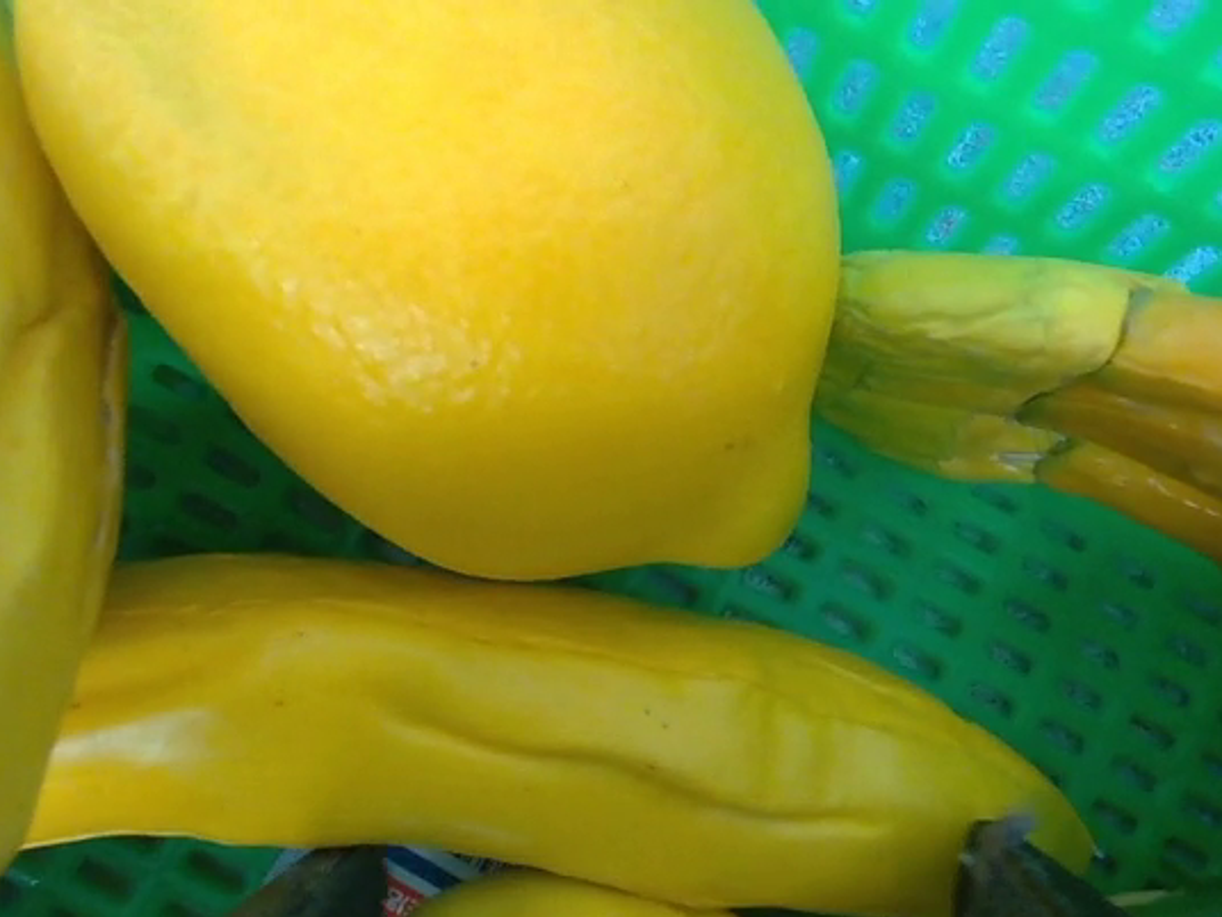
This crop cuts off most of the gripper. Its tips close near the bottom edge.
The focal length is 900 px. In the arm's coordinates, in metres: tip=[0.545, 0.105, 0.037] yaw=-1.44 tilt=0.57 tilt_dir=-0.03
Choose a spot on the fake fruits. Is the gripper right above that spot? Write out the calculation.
Fake fruits: at (527, 731)
Going straight down, the gripper lands at: (670, 874)
Error right in the image: about -0.015 m
Error up in the image: about 0.017 m
Image right, in the arm's axes = (cos(yaw), sin(yaw)) = (cos(-1.44), sin(-1.44)) = (0.130, -0.991)
Image up, in the arm's axes = (-sin(yaw), cos(yaw)) = (0.991, 0.130)
Move = error right * image right + error up * image up = -0.015 * (0.130, -0.991) + 0.017 * (0.991, 0.130) = (0.015, 0.017) m
Target = tip + move = (0.545, 0.105) + (0.015, 0.017) = (0.560, 0.122) m
Distance to move = sqrt(0.015^2 + 0.017^2) = 0.023 m
Lined up (within 0.02 m)? 0.023 >= 0.02, so no
